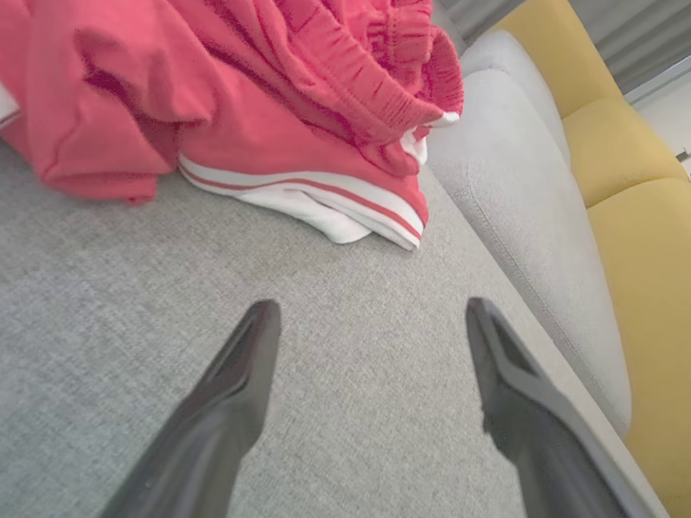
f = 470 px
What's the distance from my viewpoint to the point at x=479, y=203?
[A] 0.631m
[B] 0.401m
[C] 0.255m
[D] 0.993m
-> A
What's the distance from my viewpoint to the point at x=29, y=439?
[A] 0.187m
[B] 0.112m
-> B
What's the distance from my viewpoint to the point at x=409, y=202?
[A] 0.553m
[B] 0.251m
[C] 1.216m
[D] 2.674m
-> B
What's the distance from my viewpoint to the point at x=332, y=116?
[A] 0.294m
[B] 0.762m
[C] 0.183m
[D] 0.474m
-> C
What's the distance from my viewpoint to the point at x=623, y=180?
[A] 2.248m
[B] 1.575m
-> B
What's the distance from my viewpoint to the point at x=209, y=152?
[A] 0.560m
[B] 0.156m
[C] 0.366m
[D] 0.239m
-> B
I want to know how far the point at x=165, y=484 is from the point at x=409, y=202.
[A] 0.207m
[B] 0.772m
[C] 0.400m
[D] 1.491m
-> A
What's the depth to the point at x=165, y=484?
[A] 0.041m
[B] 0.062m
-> B
